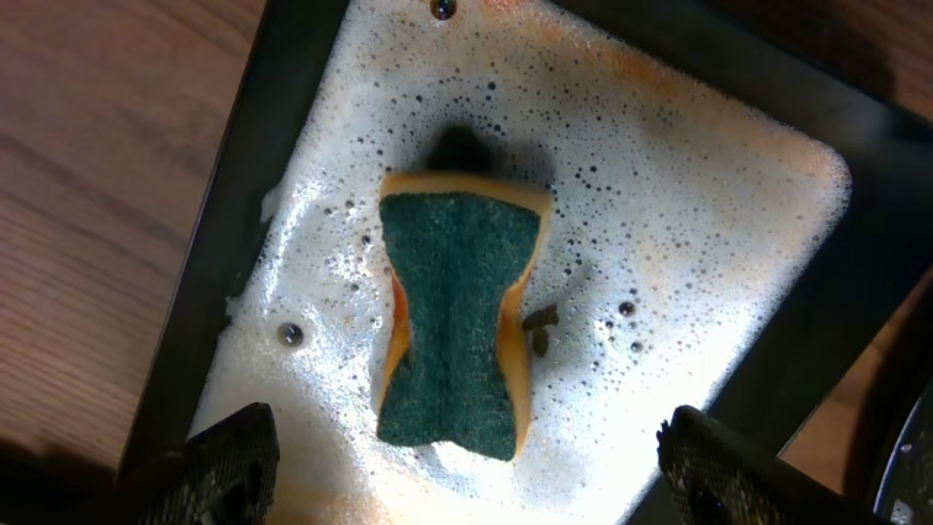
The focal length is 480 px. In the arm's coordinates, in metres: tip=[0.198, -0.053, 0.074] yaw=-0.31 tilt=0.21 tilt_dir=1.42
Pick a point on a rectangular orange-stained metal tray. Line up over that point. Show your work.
Rectangular orange-stained metal tray: at (684, 219)
Spot straight below the gripper: (471, 334)
Gap right in the picture ~ 0.072 m
Gap up in the picture ~ 0.032 m
Picture right, in the arm's axes = (cos(yaw), sin(yaw)) = (cos(-0.31), sin(-0.31)) = (0.952, -0.305)
Picture up, in the arm's axes = (-sin(yaw), cos(yaw)) = (0.305, 0.952)
Move = gap right * picture right + gap up * picture up = 0.072 * (0.952, -0.305) + 0.032 * (0.305, 0.952) = (0.078, 0.009) m
Goal = tip + move = (0.198, -0.053) + (0.078, 0.009) = (0.276, -0.044) m
Length of the move = sqrt(0.078**2 + 0.009**2) = 0.079 m
Already lined up (within 0.02 m)? 0.079 >= 0.02, so no
